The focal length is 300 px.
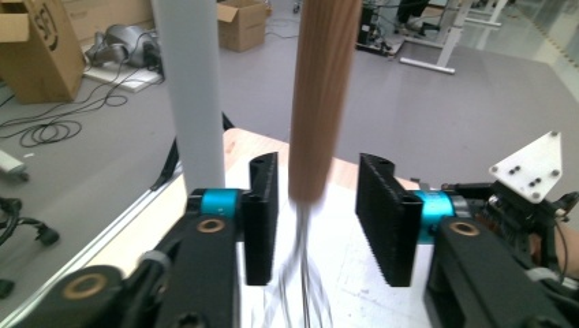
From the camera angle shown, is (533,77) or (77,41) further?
(533,77)

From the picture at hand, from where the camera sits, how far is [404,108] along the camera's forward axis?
215.2 centimetres

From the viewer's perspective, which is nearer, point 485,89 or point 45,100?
point 45,100

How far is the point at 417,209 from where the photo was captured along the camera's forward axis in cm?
7.7

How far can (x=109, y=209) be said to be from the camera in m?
1.23

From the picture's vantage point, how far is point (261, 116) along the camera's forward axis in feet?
6.21

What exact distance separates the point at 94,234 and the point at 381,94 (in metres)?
2.02

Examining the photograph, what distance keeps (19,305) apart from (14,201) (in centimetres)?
39.5

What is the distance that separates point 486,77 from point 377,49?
3.452 feet

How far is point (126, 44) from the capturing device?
2039 mm

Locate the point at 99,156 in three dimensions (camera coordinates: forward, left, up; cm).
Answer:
(147.0, 95.2, 3.8)

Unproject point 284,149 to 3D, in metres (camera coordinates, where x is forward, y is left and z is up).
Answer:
(0.659, 0.011, 0.032)

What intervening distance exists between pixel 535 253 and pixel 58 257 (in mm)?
1347

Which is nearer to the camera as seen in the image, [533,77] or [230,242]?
[230,242]

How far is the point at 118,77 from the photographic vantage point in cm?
201.7

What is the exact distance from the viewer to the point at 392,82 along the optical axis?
247.8 centimetres

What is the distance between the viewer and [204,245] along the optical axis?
64mm
